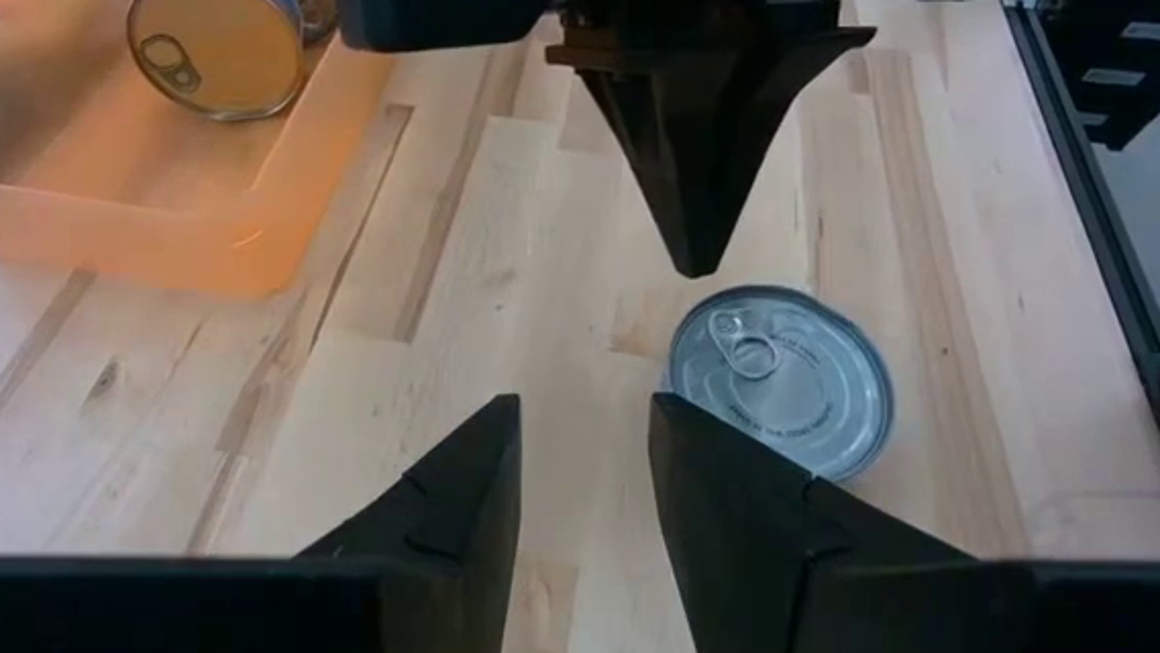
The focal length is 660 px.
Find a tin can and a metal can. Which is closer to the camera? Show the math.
Tin can: at (213, 21), depth ≈ 33.4 cm
Metal can: at (775, 364), depth ≈ 25.7 cm
Depths: 25.7 < 33.4
Answer: metal can
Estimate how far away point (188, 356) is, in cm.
29.3
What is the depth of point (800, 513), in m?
0.066
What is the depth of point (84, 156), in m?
0.362
